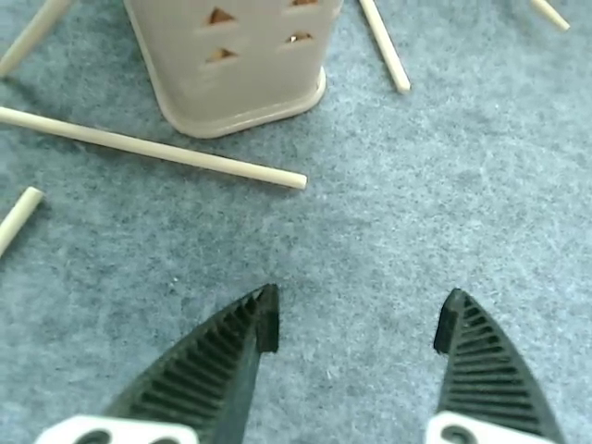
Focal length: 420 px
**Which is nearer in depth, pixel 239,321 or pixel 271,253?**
pixel 239,321

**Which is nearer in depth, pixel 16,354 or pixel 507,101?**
pixel 16,354

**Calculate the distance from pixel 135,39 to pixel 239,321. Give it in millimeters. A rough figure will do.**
139

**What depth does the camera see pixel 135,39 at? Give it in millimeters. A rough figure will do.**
182

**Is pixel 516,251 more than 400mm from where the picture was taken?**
No.

